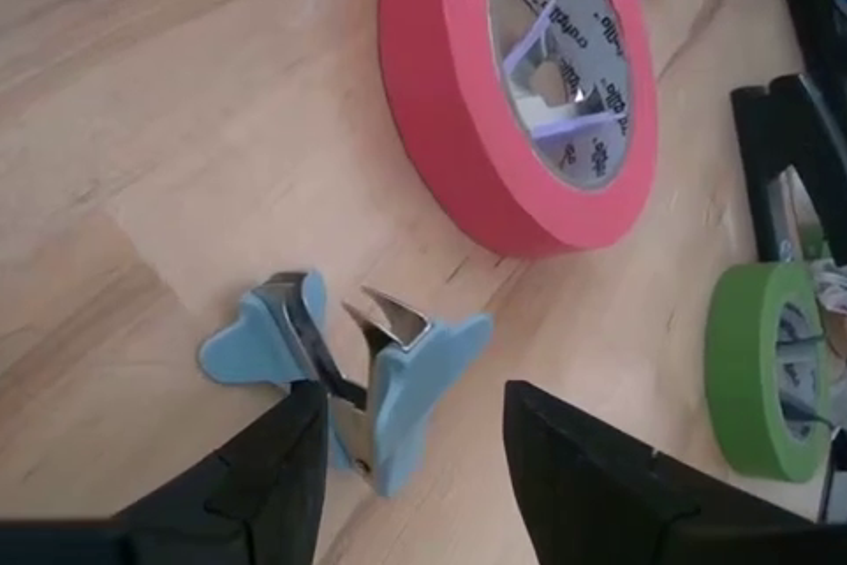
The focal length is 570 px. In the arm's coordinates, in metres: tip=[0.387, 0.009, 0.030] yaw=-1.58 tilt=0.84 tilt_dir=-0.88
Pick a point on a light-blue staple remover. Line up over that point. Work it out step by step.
Light-blue staple remover: pixel (390, 386)
Going straight down, the gripper lands at: (420, 410)
Offset right in the image ~ -0.013 m
Offset up in the image ~ 0.004 m
Image right, in the arm's axes = (cos(yaw), sin(yaw)) = (cos(-1.58), sin(-1.58)) = (-0.009, -1.000)
Image up, in the arm's axes = (-sin(yaw), cos(yaw)) = (1.000, -0.009)
Move = offset right * image right + offset up * image up = -0.013 * (-0.009, -1.000) + 0.004 * (1.000, -0.009) = (0.004, 0.013) m
New position = tip + move = (0.387, 0.009) + (0.004, 0.013) = (0.391, 0.022) m
Length of the move = sqrt(0.004**2 + 0.013**2) = 0.014 m
Lined up to begin with (within 0.02 m)? 0.014 < 0.02, so yes
